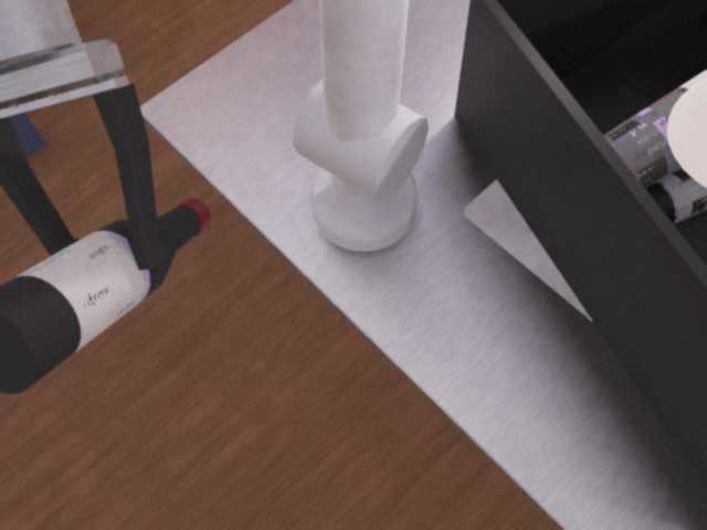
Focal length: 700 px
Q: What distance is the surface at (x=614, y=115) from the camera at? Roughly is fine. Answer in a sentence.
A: That's 3ft.
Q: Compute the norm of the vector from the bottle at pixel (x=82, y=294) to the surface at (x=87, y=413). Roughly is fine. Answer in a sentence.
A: It comes to 4ft.
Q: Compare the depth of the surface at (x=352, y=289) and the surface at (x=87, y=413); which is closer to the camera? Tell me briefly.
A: Should be the surface at (x=352, y=289).
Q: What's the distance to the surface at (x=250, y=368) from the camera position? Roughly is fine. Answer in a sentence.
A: It's roughly 5ft from the lens.
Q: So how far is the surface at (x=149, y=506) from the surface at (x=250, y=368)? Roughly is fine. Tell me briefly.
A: Estimated: 1ft.
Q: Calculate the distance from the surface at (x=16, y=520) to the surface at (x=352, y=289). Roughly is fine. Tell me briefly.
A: Estimated: 3ft.
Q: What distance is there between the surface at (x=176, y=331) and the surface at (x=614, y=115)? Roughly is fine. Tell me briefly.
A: Around 3ft, point to point.
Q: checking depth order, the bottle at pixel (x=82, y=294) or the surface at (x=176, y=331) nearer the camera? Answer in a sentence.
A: Pretty sure it's the bottle at pixel (x=82, y=294).
